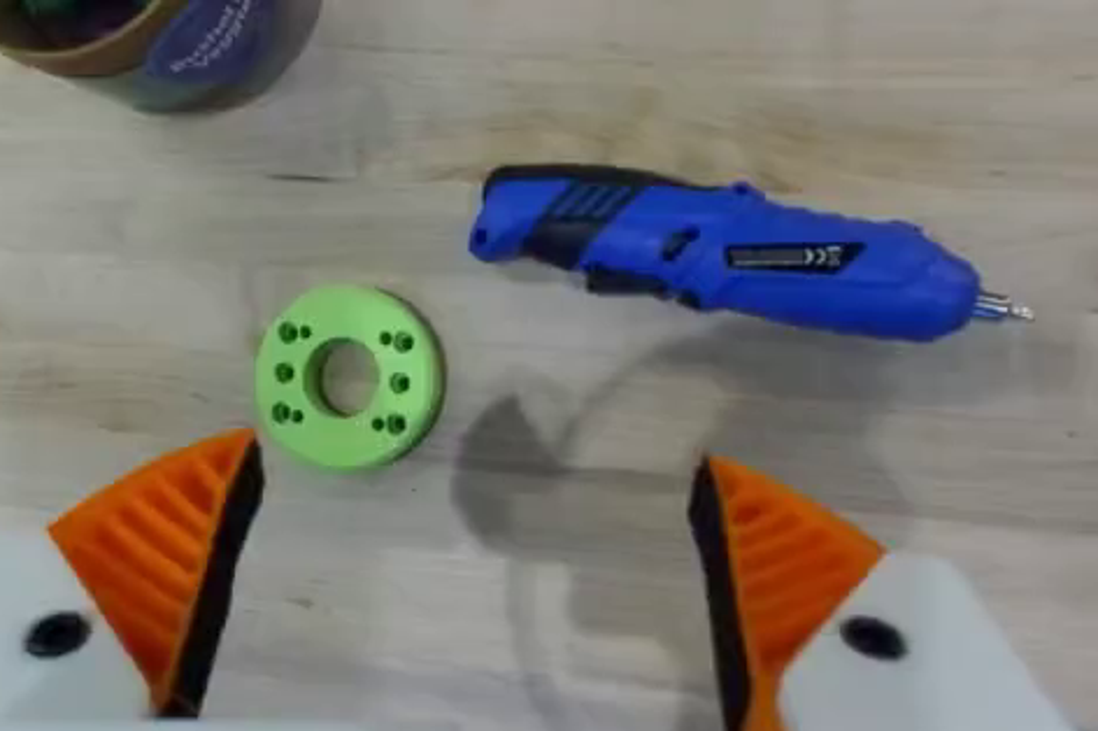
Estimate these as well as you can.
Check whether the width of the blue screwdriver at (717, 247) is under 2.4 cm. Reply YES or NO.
NO.
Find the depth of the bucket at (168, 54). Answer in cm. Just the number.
36.7
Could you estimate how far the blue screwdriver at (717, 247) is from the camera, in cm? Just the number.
34.3
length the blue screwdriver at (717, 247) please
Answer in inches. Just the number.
7.9
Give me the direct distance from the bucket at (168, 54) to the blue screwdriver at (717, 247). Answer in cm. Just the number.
24.6
